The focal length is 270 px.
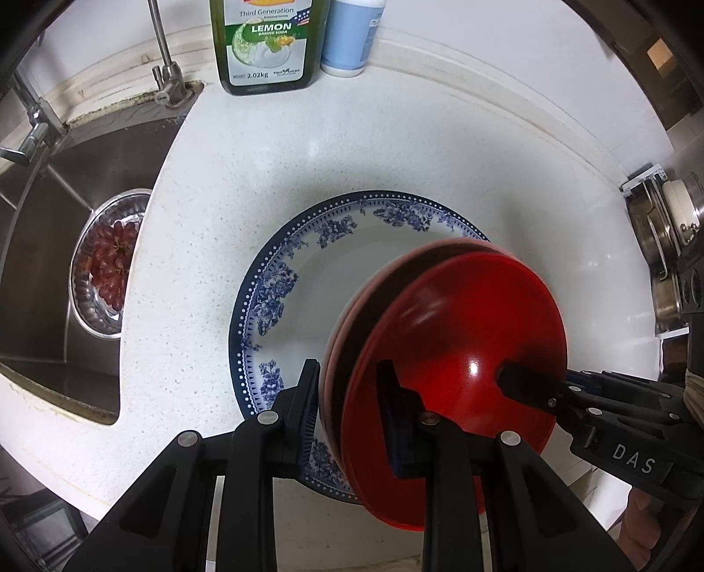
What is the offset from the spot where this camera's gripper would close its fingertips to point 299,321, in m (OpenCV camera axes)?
(-0.030, -0.021, 0.034)

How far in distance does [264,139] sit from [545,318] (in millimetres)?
257

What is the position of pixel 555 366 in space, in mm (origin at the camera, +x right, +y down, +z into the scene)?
(110, 36, 109)

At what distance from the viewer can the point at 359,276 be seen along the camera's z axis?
18.1 centimetres

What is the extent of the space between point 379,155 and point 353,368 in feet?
0.71

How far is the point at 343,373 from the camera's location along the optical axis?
0.08m

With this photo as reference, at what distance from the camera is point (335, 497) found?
13.4 cm

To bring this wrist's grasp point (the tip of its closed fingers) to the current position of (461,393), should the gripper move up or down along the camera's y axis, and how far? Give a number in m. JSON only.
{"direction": "down", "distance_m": 0.021}

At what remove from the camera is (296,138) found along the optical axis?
0.706ft

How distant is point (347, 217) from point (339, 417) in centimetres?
13.4

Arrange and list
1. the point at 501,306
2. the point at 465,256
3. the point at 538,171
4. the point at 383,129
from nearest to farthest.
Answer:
the point at 465,256 < the point at 501,306 < the point at 383,129 < the point at 538,171

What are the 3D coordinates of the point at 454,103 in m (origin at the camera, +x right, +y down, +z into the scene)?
(0.145, -0.268, 0.277)

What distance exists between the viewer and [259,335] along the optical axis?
152 millimetres

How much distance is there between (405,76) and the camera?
0.27 m

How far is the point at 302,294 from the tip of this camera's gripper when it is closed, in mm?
60

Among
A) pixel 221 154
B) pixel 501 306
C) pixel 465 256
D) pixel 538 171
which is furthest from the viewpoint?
pixel 538 171

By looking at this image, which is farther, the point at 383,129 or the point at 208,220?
the point at 383,129

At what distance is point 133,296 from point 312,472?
182 mm

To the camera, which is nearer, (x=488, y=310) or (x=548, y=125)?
(x=488, y=310)

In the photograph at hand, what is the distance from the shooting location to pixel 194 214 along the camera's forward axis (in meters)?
0.18

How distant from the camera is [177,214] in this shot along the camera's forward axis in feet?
0.59

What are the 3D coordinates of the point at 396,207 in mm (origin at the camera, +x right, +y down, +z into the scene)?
(34, -66, 186)

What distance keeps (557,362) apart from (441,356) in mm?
67

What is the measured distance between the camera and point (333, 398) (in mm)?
82

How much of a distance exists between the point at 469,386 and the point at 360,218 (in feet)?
0.43

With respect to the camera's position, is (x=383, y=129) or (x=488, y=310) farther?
(x=383, y=129)

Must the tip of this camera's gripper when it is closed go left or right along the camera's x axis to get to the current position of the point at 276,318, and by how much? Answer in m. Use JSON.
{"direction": "left", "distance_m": 0.043}
